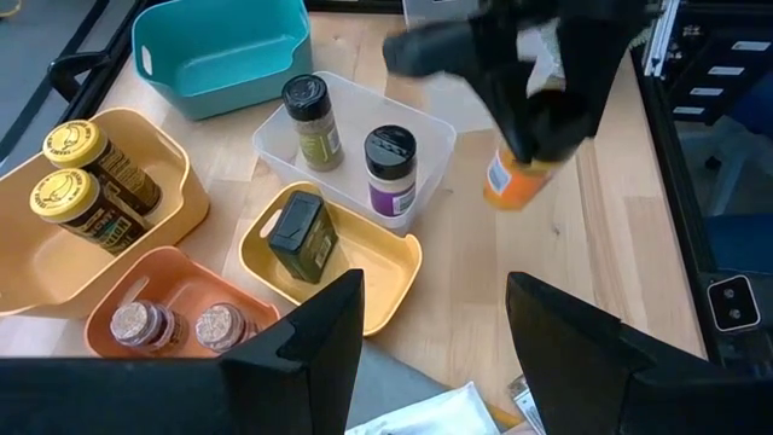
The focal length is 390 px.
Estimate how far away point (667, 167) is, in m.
0.443
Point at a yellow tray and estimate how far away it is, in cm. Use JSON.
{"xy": [379, 253], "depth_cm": 40.4}
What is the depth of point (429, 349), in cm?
36.4
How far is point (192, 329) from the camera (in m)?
0.376
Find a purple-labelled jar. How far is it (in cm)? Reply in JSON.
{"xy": [390, 140], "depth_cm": 33.6}
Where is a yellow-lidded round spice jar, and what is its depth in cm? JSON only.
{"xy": [79, 146], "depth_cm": 34.9}
